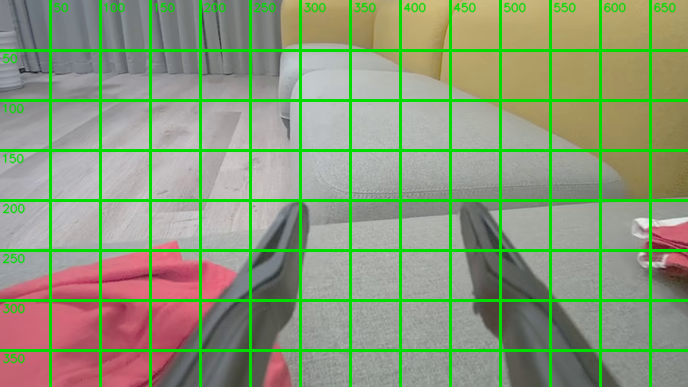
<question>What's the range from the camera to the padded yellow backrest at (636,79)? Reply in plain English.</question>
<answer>I'd estimate 0.647 m.</answer>
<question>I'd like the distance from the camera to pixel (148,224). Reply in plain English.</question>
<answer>I'd estimate 1.113 m.</answer>
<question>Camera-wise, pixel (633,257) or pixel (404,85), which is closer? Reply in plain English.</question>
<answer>It looks like pixel (633,257) is nearer.</answer>
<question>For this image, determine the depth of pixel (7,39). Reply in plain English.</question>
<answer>It's 2.475 m away.</answer>
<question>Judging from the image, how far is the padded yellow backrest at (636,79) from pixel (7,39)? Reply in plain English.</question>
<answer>roughly 3.278 m</answer>
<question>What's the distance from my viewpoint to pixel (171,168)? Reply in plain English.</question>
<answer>Roughly 1.473 m.</answer>
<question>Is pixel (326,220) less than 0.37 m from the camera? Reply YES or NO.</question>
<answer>NO</answer>
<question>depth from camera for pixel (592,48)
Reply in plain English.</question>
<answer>It's about 0.749 m away.</answer>
